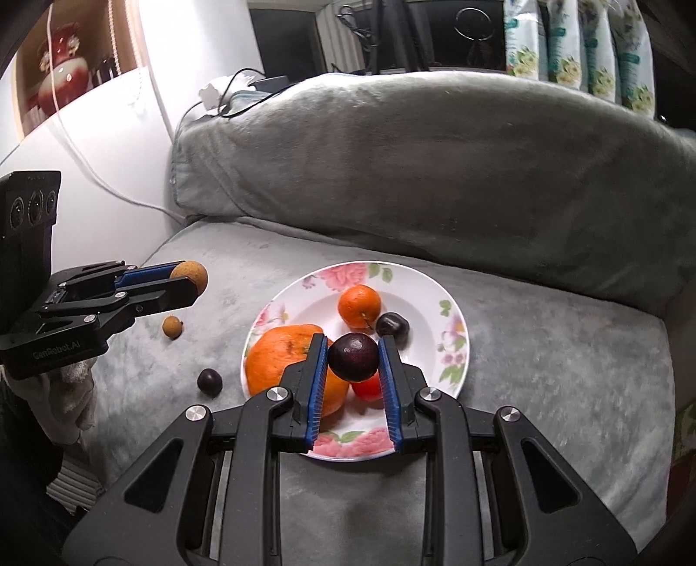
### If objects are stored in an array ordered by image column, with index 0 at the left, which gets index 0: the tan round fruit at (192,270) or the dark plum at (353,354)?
The tan round fruit.

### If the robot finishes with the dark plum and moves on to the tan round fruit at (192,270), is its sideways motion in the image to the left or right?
Left.

